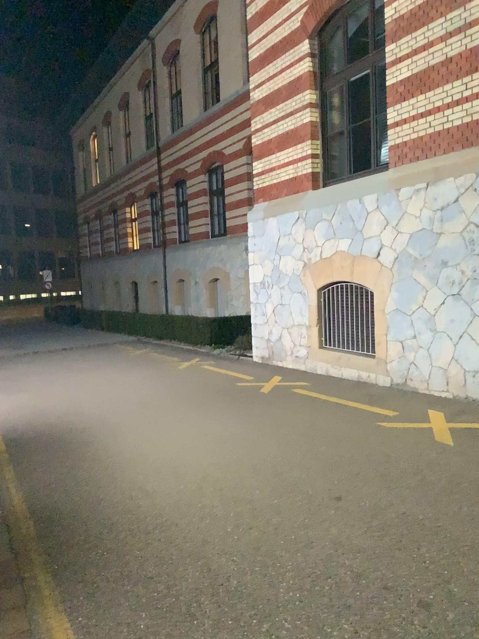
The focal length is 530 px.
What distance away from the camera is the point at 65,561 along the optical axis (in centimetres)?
322

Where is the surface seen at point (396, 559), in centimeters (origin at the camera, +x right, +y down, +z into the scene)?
(88, 137, 295)

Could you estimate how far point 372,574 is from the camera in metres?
2.82

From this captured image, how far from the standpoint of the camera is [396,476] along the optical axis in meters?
4.10

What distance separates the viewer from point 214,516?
144 inches

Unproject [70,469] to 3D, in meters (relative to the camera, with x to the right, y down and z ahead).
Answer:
(-1.50, 1.40, 4.72)

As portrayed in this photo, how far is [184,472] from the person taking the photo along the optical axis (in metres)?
4.57

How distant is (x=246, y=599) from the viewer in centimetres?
270

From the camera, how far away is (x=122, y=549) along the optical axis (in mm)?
3311

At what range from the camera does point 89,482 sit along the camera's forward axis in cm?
443

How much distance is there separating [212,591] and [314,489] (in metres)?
1.42

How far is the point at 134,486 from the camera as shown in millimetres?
4289

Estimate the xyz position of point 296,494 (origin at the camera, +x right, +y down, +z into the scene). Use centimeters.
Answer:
(43, 135, 394)

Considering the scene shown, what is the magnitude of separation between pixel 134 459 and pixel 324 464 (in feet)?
5.74
